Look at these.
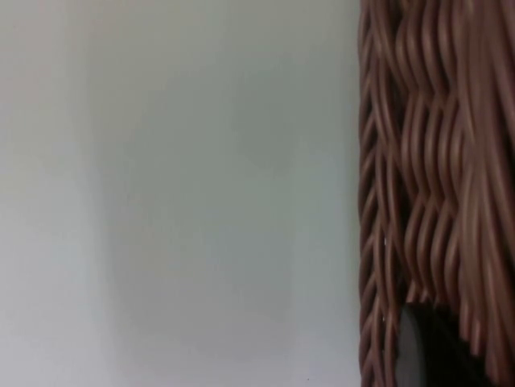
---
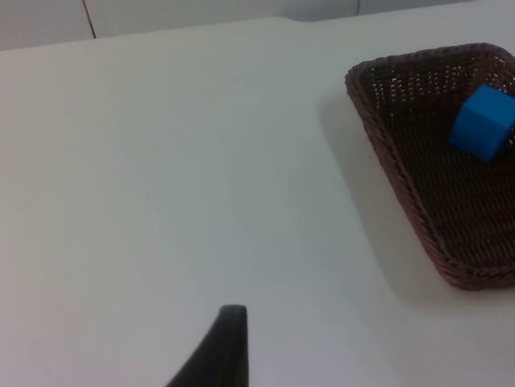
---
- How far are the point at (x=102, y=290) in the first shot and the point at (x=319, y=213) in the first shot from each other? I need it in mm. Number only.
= 120
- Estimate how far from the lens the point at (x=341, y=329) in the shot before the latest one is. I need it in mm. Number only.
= 292
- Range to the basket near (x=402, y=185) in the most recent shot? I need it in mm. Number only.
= 443
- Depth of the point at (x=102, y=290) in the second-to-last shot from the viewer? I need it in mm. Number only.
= 241
